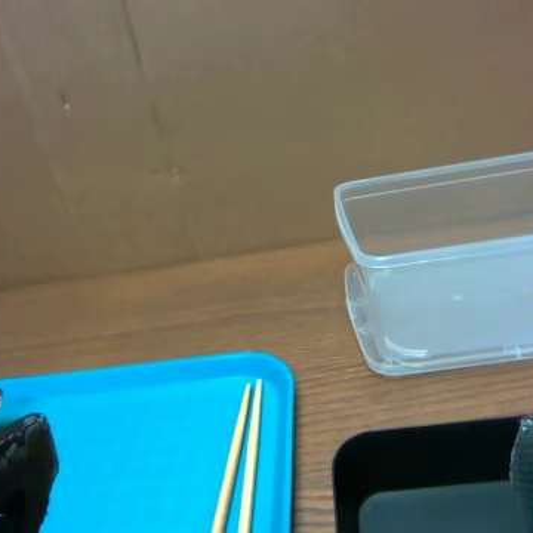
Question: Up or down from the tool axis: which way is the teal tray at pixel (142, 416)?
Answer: down

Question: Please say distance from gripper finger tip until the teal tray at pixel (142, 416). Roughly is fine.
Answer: 32 cm

